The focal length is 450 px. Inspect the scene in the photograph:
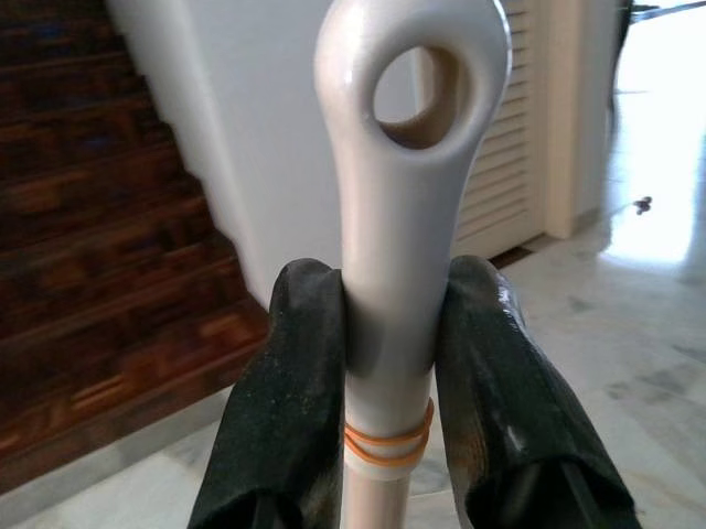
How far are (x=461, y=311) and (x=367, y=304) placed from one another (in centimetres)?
1.7

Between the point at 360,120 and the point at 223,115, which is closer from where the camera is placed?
the point at 360,120

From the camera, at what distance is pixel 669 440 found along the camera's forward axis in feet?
2.809

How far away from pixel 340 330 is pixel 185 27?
0.941 metres

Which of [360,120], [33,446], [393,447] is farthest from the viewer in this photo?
[33,446]

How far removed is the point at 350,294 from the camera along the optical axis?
0.275 feet

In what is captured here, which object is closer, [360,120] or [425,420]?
[360,120]

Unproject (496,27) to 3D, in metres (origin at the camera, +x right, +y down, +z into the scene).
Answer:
(0.019, -0.032, 0.061)

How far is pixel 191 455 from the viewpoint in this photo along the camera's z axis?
0.990 meters

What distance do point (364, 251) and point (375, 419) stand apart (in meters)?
0.041

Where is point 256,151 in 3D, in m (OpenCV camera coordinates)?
(-0.211, -0.233, 0.944)

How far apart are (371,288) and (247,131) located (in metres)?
0.918

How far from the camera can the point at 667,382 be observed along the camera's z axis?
95.0 cm

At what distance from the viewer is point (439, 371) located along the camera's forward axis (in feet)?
0.272

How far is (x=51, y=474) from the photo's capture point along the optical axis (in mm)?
910

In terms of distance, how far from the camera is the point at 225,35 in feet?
2.833

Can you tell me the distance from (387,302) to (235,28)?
3.095ft

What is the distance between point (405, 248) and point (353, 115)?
2.4 centimetres

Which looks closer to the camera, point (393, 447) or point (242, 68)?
point (393, 447)

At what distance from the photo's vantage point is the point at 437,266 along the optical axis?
7.7 centimetres

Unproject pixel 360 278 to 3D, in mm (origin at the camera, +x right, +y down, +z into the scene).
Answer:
(1, 3, 80)

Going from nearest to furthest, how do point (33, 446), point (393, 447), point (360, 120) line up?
point (360, 120), point (393, 447), point (33, 446)

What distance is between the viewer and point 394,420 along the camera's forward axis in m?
0.098
